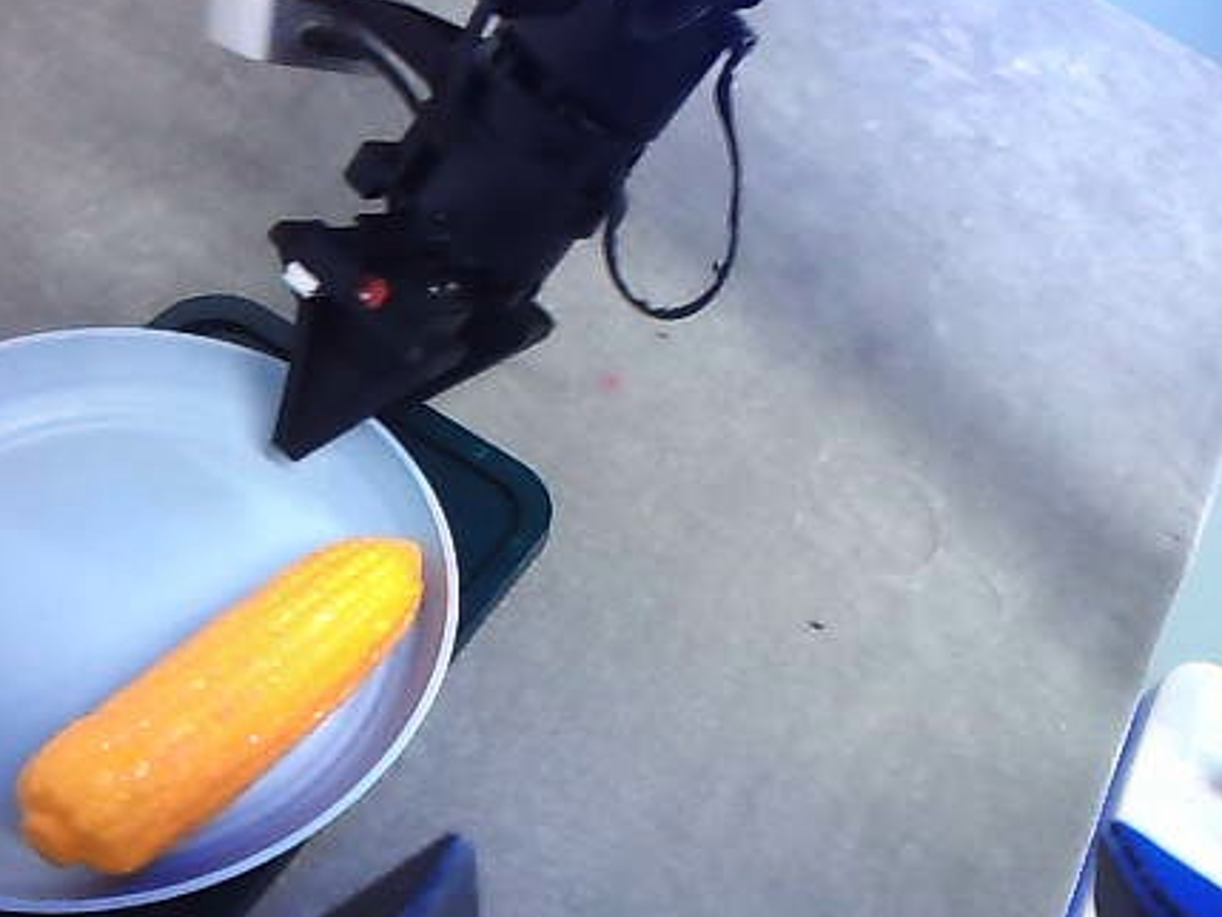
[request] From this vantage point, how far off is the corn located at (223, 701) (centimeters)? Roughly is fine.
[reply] It's about 38cm away.
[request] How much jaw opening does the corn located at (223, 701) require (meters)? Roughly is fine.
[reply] 0.04m or so.
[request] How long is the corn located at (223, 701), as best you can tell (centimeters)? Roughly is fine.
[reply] around 14cm
